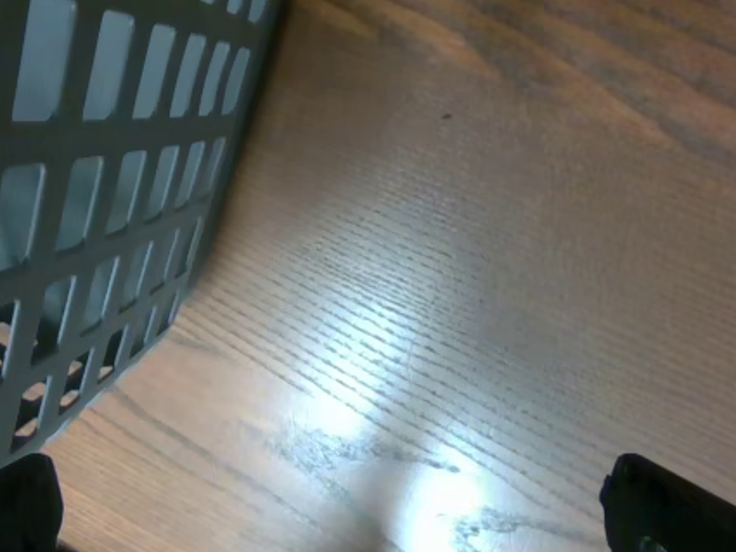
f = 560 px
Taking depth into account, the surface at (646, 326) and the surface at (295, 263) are 16.8 centimetres apart.
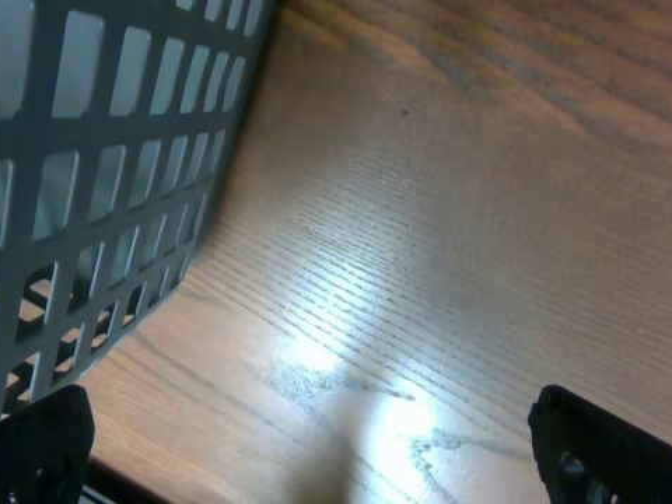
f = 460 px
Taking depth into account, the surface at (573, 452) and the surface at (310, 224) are 21.8 centimetres apart.
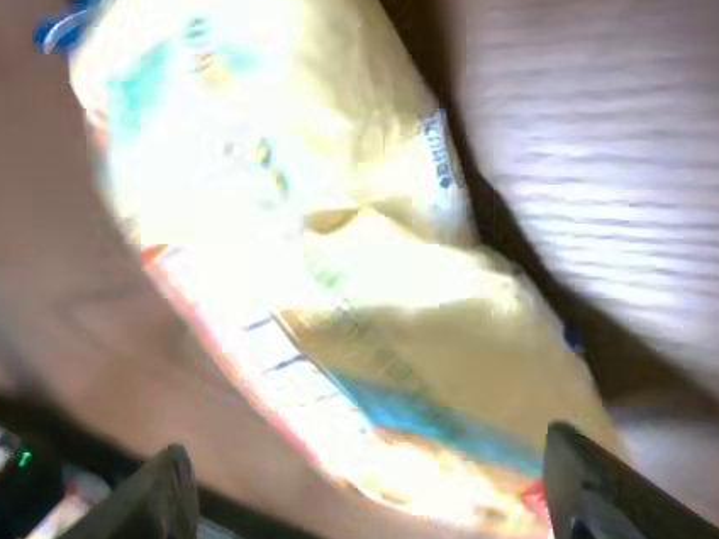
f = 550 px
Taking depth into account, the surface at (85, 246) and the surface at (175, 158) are 17.8 centimetres apart.
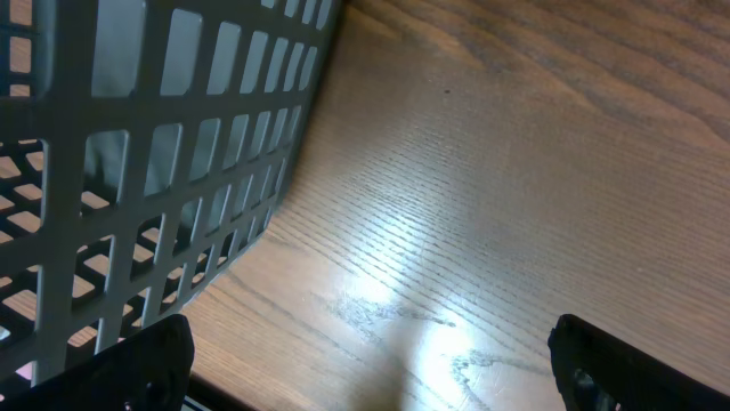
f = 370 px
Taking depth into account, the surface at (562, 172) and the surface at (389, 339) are 19.0 centimetres apart.
